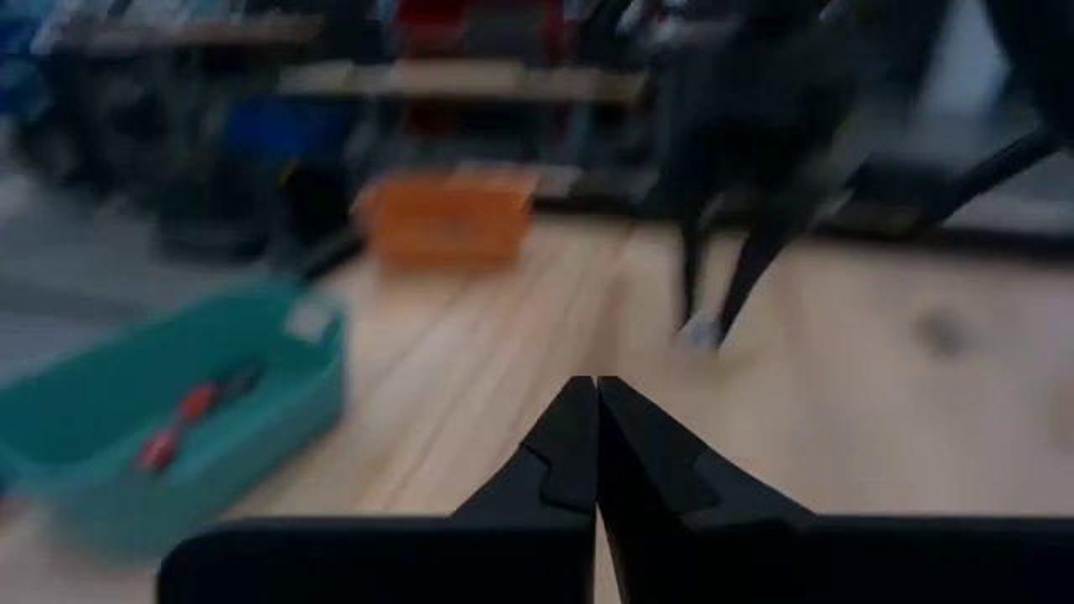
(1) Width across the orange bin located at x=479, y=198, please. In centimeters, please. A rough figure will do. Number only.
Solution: 15
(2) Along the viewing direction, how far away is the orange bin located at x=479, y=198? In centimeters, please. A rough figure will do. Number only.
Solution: 54
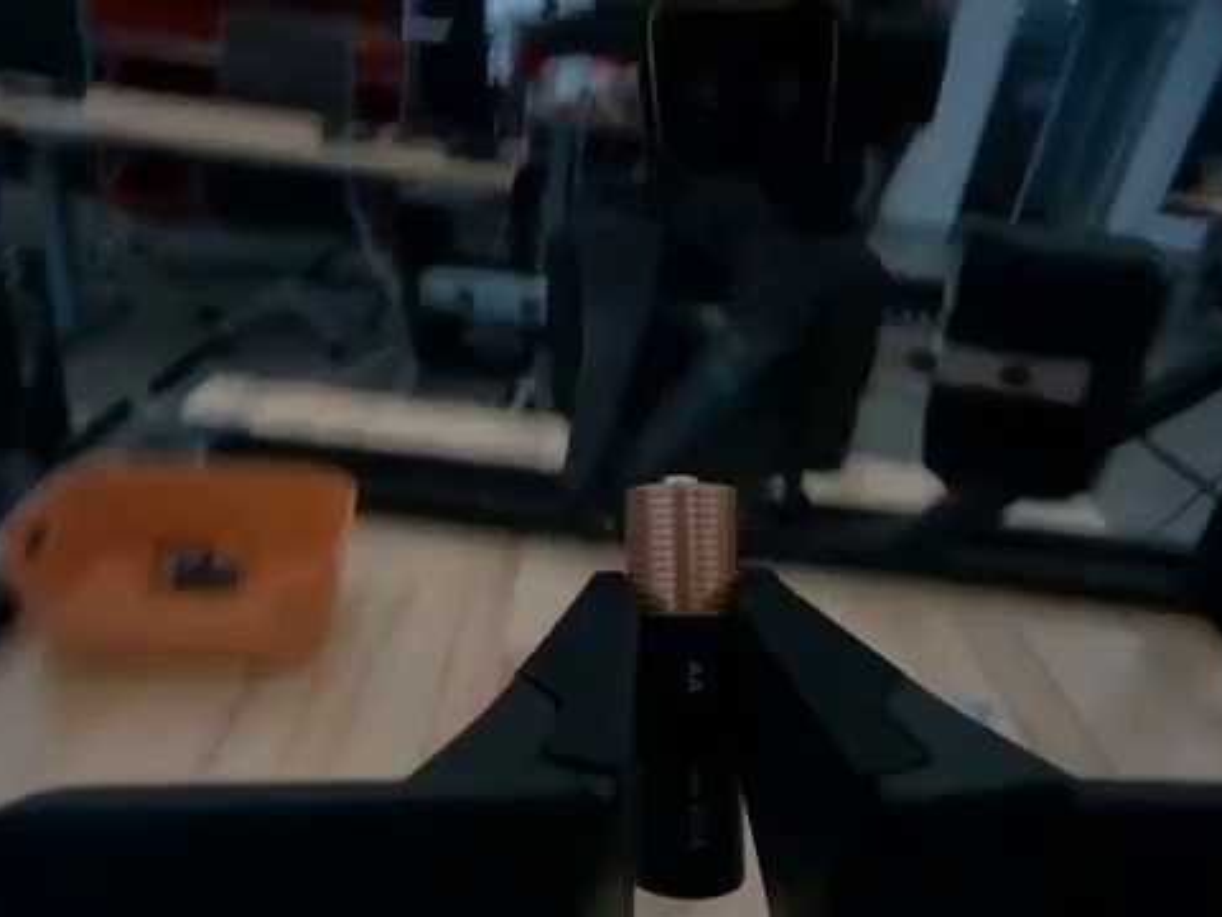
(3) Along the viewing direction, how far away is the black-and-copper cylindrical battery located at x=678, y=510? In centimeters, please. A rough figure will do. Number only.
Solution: 10
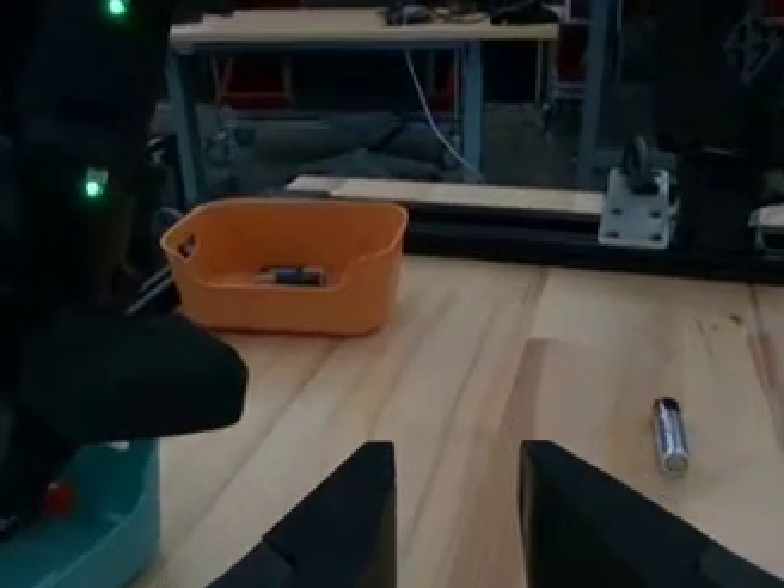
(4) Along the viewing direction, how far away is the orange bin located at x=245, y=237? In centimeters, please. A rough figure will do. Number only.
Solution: 57
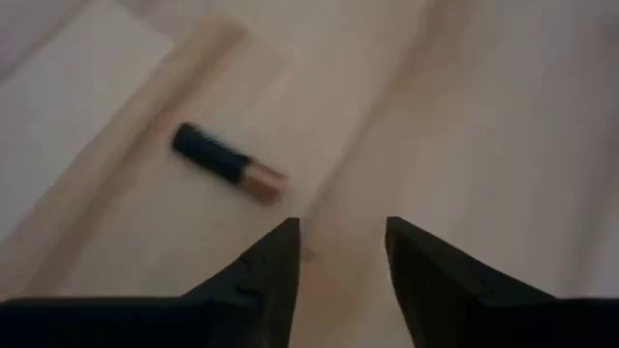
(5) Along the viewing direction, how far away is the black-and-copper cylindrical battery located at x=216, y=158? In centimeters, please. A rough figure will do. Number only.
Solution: 13
